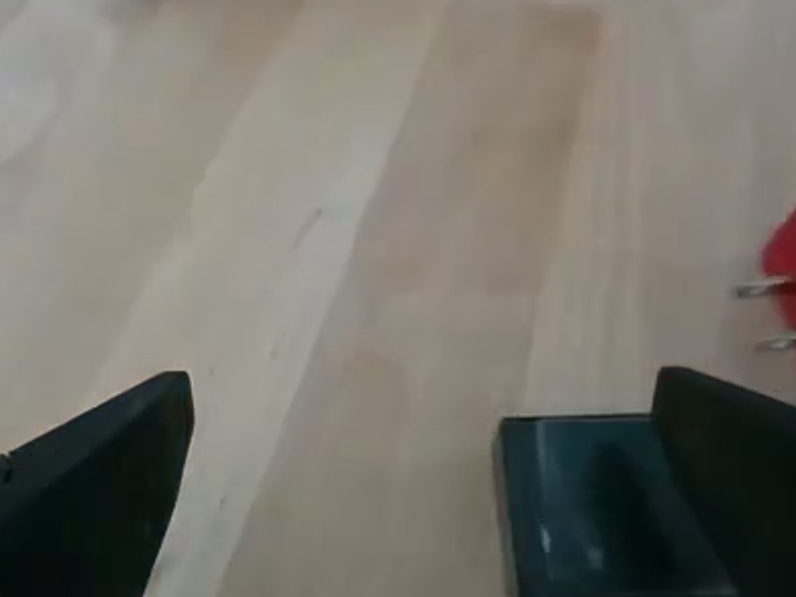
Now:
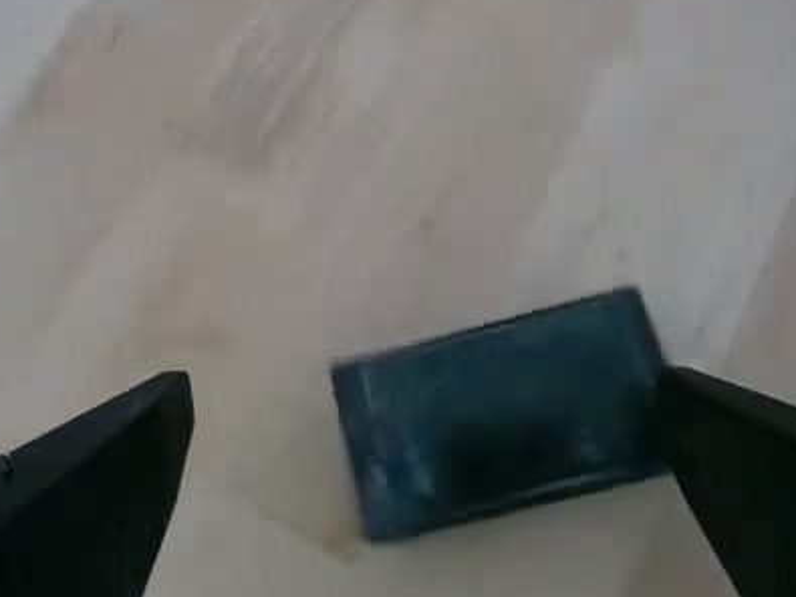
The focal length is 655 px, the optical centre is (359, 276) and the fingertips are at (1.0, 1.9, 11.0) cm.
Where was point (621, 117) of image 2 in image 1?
[175, 293]
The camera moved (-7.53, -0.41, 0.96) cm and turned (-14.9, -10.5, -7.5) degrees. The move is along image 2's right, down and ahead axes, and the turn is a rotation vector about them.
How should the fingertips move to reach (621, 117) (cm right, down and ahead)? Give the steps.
In image 1: (175, 293)
Lens distortion: small
Corrected for the turn = (175, 293) rotated by (14.9, 10.5, 7.5) degrees = (307, 106)
Shift in x = 307 - 621 = -314 px
Pixels from centre = 307 - 359 = -52 px
Depth = (focal length * move right - pixels from centre * move ahead) / shift = (655 * (-7.53) - (-52) * 0.96) / (-314) = (-4932.15 - (-49.92)) / (-314) = -4882.23 / (-314) = 15.5 cm
Right of the camera = (x - centre x) * depth / focal length = (621 - 359) * 15.5 / 655 = 6.2 cm
Down from the camera = (y - centre y) * depth / focal length = (117 - 276) * 15.5 / 655 = -3.8 cm
Offset = (right, down, depth) - fingertips = (6.2, -3.8, 15.5) - (1.0, 1.9, 11.0) = (5.2, -5.7, 4.5) cm
Would the fingertips close on that exact spot? no
